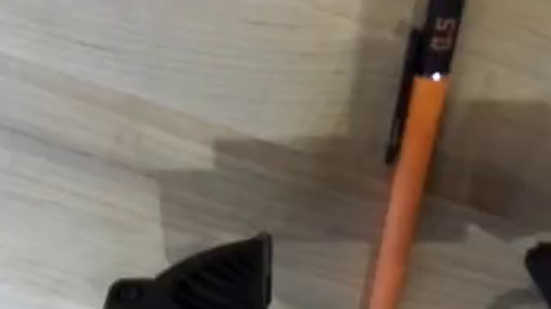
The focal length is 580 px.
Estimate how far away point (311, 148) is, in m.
0.195
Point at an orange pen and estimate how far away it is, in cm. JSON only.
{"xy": [430, 42], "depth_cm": 17.1}
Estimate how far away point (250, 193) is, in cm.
20.4
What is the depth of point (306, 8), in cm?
17.4
